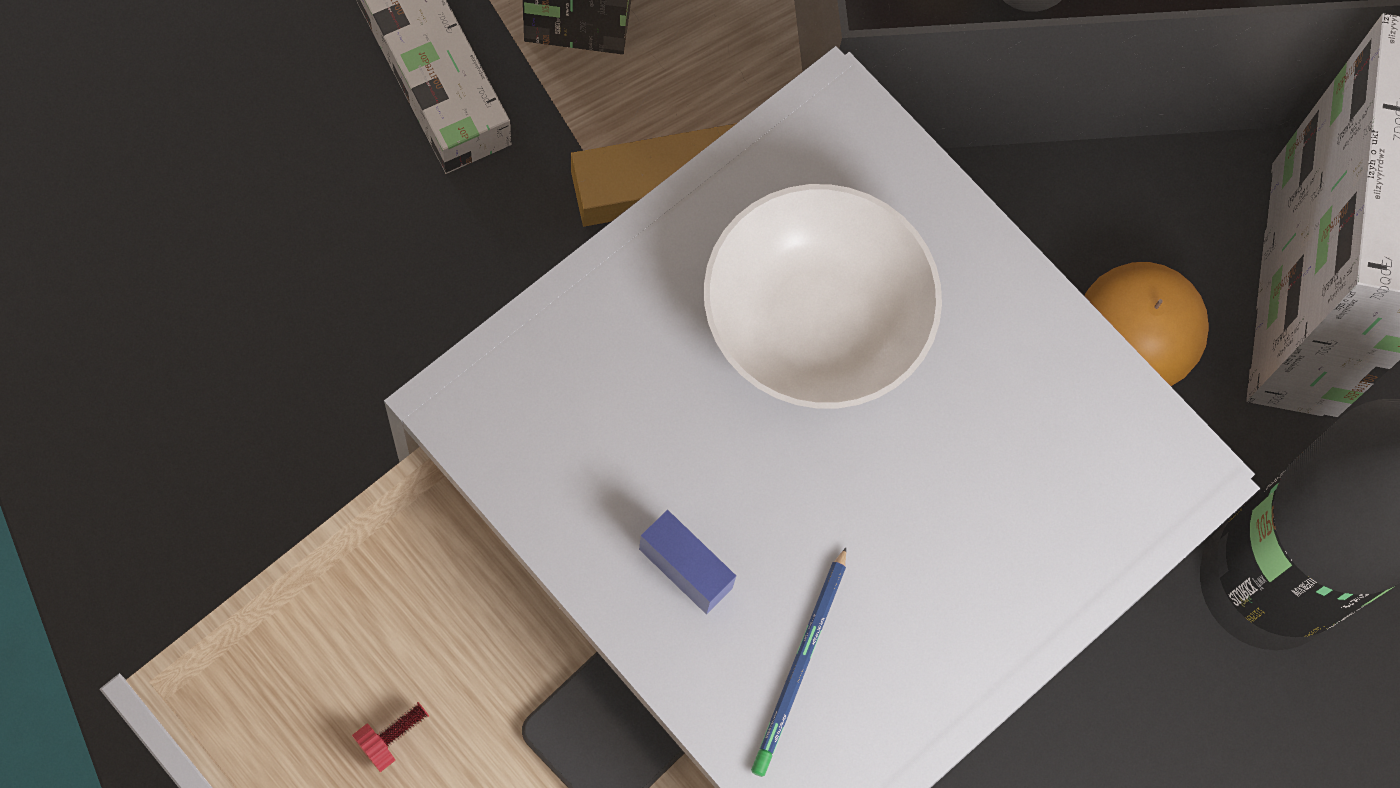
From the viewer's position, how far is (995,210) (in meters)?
1.20

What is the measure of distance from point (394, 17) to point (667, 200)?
34.6 centimetres

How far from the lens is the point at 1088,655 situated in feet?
4.57

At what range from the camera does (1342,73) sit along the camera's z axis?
4.467ft

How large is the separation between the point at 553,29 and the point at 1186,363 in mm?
453

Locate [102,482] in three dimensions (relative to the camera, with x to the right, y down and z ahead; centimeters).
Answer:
(-36.3, 5.4, 139.2)

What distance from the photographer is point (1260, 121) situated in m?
1.50

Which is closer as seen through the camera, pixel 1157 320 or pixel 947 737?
pixel 947 737

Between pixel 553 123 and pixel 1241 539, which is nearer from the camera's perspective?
pixel 1241 539

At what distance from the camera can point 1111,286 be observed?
1398 millimetres

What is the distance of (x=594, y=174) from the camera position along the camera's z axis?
1.44 metres

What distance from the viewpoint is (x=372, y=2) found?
4.779ft

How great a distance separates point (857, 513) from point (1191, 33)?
40.7 centimetres

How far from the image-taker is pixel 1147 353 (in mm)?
1385

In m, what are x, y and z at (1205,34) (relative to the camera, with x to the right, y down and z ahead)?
(0.301, -0.214, 1.362)

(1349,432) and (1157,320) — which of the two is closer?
(1349,432)

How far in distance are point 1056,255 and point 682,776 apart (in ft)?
1.55

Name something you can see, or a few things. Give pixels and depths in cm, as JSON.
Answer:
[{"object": "block", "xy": [687, 561], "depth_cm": 110.5}, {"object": "pencil", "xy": [799, 666], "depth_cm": 111.4}]
